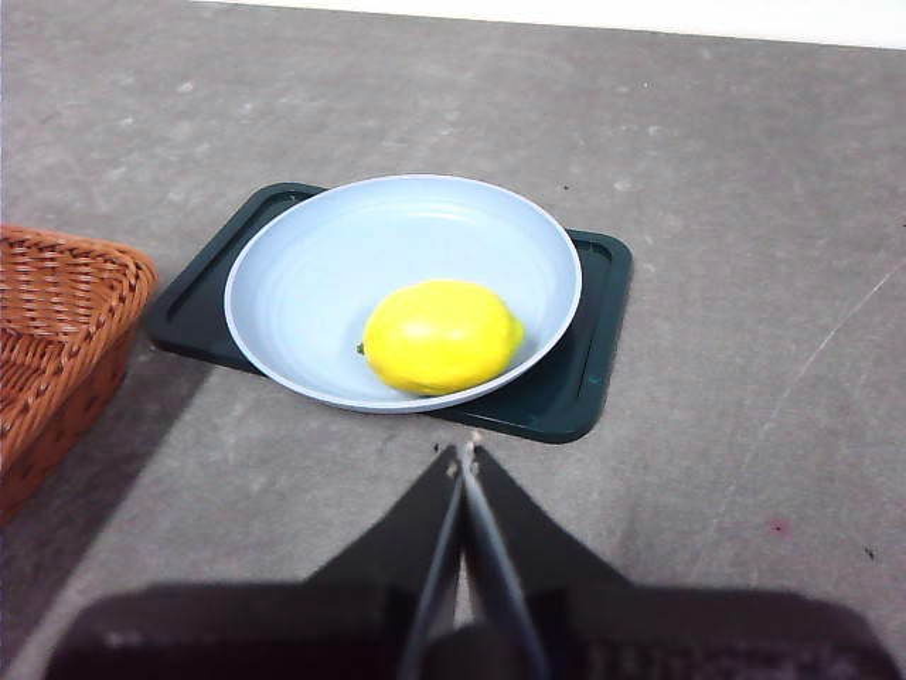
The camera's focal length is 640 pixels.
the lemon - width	7 cm.
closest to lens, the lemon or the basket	The lemon.
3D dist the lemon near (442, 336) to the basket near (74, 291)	21 cm.
